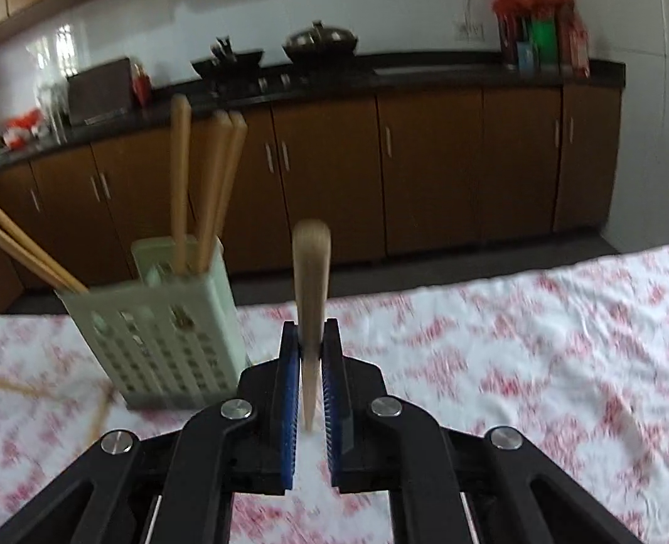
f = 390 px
What is the distance between the camera and the holder @ [167, 329] in millimetres? Don't use digits. -> Two hundred sixty-one millimetres.
How far away from the viewer does pixel [29, 400] sit in millimetres? Don't use digits. -> Three hundred seven millimetres.
please estimate depth for pixel [249, 502]
Answer in millimetres. Don't use digits. -> Two hundred thirty-eight millimetres.
Need to know how much deeper pixel [134, 41] is than pixel [385, 402]. Answer in millimetres. Don't use digits. -> One thousand three hundred ninety-eight millimetres.
